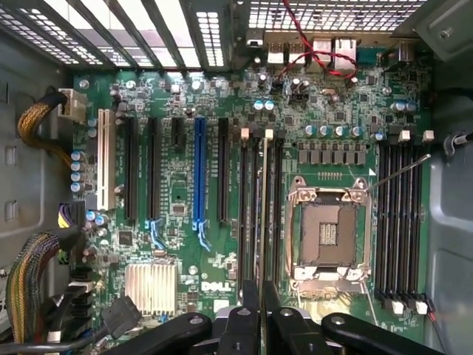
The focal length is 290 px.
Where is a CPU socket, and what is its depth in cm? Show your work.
Pixel: (327, 232)
Opposite edges: (326, 297), (328, 188)
Apparent span = √((328 − 326)² + (297 − 188)²) = 109 px
Real span ≈ 10.0 cm
Depth = focal length × real span ÷ apparent span = 290 × 10.0 ÷ 109 = 26.6 cm
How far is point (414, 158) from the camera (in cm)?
25.7
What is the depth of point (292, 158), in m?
0.261
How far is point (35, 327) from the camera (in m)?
0.187
